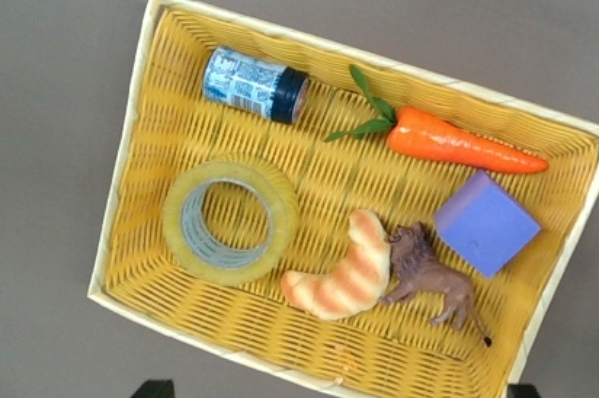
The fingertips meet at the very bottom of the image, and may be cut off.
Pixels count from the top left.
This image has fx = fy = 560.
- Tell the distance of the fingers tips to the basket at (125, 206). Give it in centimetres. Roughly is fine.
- Approx. 40 centimetres
